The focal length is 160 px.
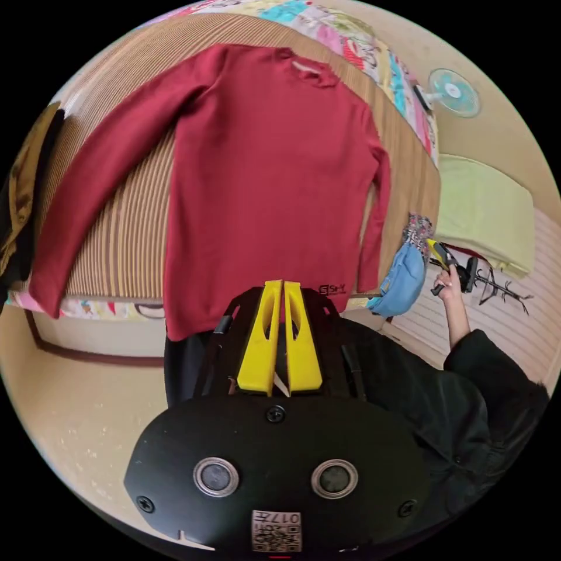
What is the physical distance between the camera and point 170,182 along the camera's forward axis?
0.577 feet

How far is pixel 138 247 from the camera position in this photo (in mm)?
189

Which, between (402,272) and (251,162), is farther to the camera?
(402,272)

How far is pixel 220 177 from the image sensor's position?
20.9 centimetres

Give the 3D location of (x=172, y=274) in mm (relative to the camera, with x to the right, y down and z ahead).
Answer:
(-168, -18, 216)

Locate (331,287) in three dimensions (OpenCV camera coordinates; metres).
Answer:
(0.119, 0.002, 0.402)

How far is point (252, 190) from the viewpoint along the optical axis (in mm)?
242

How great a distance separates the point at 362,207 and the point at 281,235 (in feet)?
0.794

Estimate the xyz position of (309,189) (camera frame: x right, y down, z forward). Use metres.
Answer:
(0.050, -0.191, 0.290)

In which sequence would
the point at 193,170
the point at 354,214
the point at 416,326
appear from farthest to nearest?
the point at 416,326 → the point at 354,214 → the point at 193,170

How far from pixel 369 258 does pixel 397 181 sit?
1.069ft

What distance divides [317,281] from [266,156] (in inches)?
10.87

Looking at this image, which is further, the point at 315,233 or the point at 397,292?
the point at 397,292

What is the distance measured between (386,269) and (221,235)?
595mm

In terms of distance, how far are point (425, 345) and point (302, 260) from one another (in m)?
2.531

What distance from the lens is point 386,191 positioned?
35.6cm

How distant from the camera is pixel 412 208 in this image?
20.86 inches

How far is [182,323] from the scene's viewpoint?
0.247 meters

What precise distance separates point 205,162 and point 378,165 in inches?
16.88

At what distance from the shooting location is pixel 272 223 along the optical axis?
28.0 centimetres

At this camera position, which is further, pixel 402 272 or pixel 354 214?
pixel 402 272

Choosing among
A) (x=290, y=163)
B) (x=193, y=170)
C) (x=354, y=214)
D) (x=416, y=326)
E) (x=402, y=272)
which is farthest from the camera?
(x=416, y=326)

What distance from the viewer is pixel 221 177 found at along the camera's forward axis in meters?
0.210
